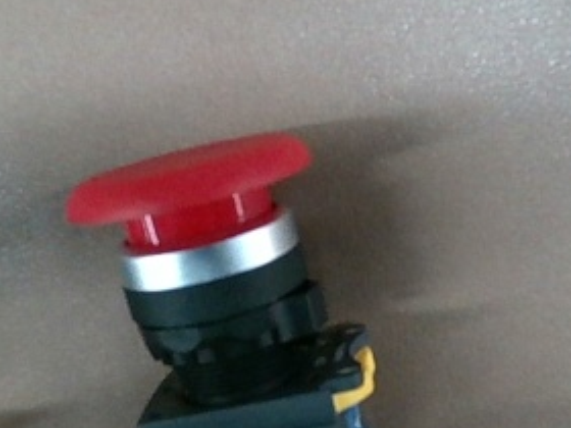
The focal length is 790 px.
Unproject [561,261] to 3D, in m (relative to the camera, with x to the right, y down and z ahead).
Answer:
(0.049, 0.009, 0.138)

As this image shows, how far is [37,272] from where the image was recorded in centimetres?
15.2

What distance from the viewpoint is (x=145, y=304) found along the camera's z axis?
124 millimetres

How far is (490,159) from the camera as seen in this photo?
0.137 metres

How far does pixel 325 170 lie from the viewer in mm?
142

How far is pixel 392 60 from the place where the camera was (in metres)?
0.137

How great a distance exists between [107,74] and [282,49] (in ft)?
0.104

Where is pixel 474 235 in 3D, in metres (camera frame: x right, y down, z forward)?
(0.034, 0.004, 0.139)

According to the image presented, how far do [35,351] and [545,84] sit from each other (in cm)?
10.7

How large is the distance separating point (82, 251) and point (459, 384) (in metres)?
0.075

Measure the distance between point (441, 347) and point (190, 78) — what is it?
0.218 ft

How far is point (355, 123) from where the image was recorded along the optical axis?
0.458 ft

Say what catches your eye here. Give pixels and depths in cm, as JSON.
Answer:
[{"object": "red button", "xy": [223, 378], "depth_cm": 12.5}]

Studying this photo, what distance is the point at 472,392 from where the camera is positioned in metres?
0.144

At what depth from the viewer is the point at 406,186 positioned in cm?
14.0
